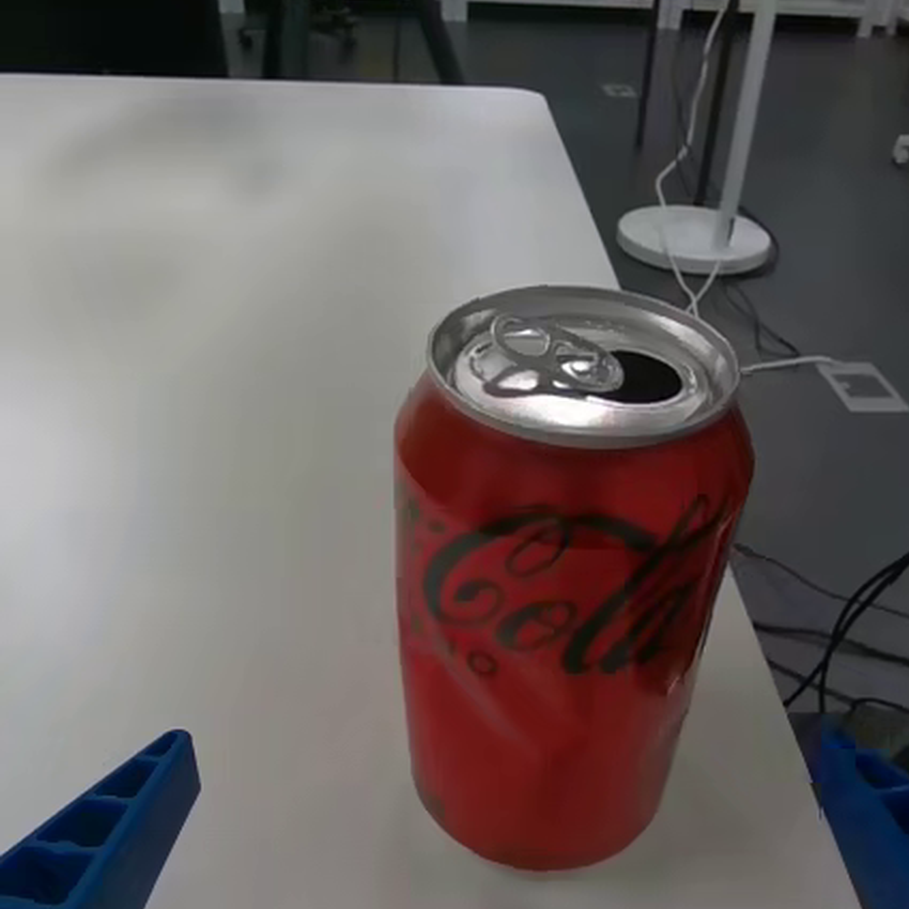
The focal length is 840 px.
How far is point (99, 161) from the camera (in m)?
0.624
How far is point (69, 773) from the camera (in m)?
0.220
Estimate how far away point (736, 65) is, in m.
4.153
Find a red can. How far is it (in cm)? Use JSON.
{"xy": [574, 580], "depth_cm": 13.7}
